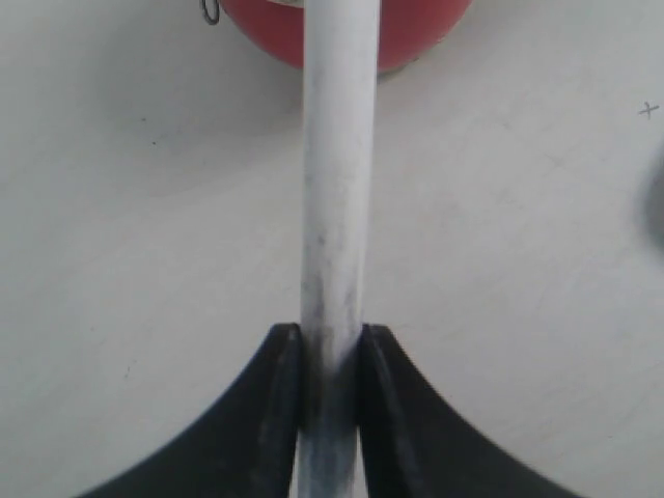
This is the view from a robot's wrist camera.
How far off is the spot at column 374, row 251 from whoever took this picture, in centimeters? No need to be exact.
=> 29 cm.
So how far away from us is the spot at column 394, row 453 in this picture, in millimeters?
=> 70 mm.
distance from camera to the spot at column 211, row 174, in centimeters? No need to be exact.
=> 31 cm.
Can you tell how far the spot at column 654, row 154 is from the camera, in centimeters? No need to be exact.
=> 26 cm.
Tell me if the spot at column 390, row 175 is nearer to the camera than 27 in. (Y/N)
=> Y.
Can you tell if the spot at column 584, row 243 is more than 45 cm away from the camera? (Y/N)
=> N.
